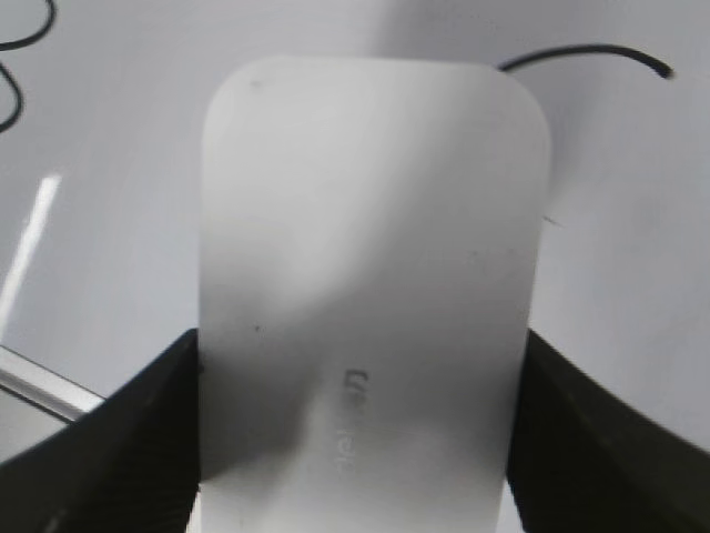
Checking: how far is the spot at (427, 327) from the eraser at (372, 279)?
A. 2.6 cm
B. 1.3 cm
B
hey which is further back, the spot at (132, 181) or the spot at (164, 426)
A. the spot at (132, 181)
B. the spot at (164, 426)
A
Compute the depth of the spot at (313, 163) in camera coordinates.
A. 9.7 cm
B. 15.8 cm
A
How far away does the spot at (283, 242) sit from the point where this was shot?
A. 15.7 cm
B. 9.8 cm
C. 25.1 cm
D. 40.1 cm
B
